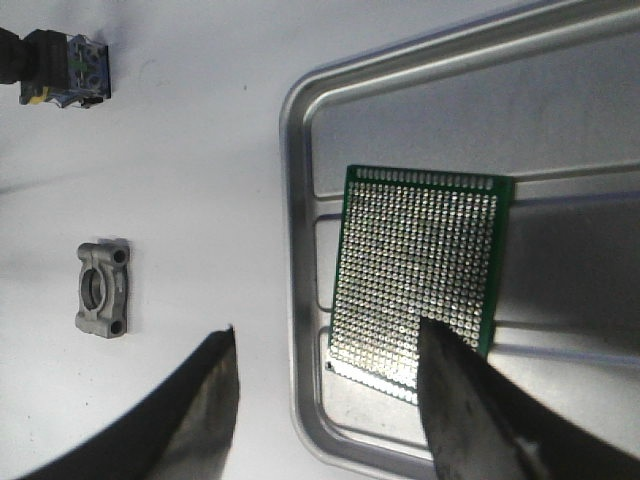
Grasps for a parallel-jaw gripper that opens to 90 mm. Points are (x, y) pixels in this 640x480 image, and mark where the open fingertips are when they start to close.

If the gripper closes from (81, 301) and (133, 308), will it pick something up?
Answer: Yes

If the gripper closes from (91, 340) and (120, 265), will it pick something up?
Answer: No

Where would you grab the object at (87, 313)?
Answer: [[76, 281], [141, 298]]

